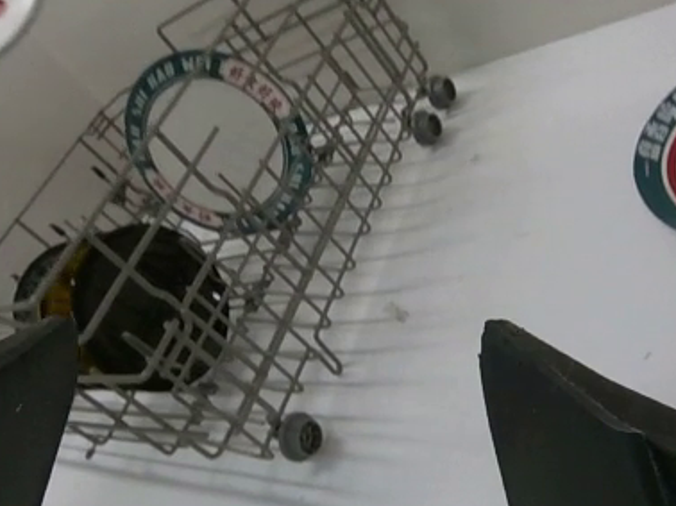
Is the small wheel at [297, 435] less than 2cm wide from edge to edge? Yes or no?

No

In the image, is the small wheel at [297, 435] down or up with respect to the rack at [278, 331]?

Down

